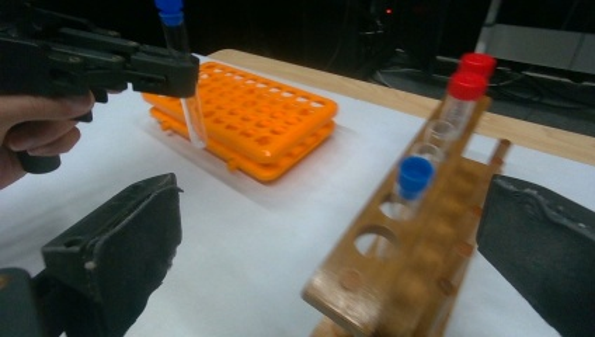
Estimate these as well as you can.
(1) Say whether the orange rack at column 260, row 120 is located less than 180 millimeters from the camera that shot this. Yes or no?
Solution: no
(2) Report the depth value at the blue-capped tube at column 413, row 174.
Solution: It's about 15 centimeters away.
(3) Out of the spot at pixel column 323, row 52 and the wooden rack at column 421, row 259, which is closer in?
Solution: the wooden rack at column 421, row 259
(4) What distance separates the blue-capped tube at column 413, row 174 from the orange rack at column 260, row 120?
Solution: Roughly 21 centimeters in a straight line.
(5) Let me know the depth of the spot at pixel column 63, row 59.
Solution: Close to 17 centimeters.
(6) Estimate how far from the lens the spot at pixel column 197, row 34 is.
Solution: Approximately 144 centimeters.
